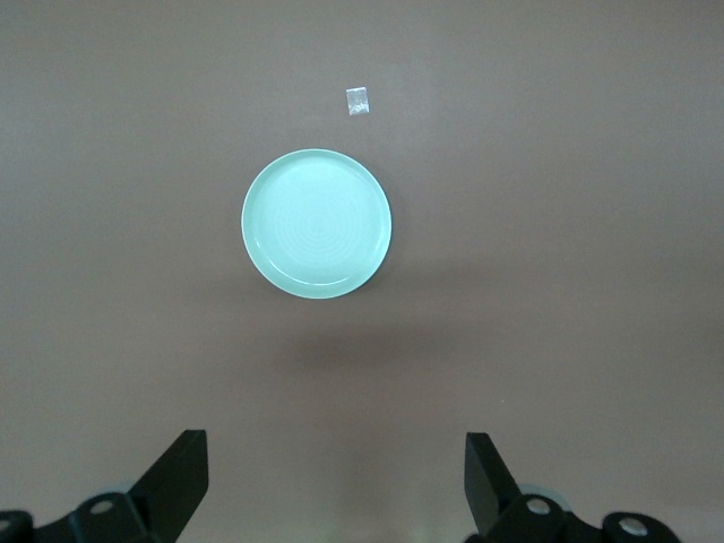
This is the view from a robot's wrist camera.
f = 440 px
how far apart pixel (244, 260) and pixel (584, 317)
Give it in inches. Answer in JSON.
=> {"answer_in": 17.7}
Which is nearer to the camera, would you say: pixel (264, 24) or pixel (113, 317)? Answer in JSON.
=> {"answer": "pixel (264, 24)"}
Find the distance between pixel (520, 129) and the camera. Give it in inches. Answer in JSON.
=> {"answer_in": 20.7}
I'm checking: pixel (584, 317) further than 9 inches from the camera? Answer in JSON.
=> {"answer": true}
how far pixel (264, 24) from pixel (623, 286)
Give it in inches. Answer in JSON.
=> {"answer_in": 21.6}
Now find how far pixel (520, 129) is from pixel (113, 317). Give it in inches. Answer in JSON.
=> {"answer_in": 22.6}
